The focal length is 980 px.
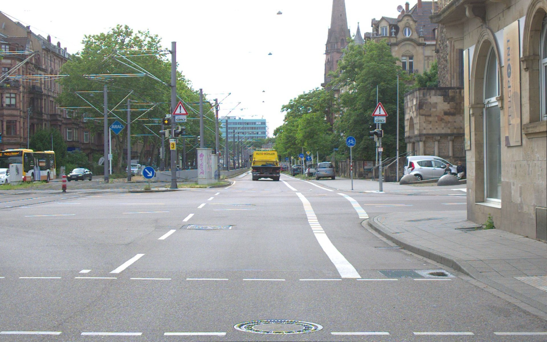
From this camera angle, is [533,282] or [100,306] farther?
[533,282]

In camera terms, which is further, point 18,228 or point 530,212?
point 18,228

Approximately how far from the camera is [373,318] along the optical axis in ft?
30.2

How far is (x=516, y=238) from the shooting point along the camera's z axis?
56.5 ft

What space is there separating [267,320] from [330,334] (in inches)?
39.5

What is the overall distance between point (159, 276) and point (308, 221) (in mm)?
12639

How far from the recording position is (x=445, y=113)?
71.9 metres

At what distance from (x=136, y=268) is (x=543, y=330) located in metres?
6.64

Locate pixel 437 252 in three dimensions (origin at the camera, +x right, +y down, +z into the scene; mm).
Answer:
(2686, 1361, 15839)

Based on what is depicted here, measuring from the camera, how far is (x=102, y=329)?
862 cm

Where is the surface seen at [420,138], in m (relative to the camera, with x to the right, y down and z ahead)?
(11.76, -2.30, 77.12)

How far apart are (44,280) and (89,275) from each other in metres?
0.75

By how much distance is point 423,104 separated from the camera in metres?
73.7

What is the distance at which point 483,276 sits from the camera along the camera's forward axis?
12.6 meters

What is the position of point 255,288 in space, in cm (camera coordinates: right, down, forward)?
(-18, 141, 1146)

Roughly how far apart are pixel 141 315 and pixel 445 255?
22.4 ft

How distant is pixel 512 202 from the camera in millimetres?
18563

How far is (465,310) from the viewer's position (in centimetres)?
980

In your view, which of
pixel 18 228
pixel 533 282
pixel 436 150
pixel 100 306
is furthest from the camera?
pixel 436 150

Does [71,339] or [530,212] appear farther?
[530,212]

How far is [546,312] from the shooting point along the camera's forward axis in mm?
9774

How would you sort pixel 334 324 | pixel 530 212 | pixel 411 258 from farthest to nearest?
pixel 530 212 > pixel 411 258 > pixel 334 324

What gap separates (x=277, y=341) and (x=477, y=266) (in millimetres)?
6044
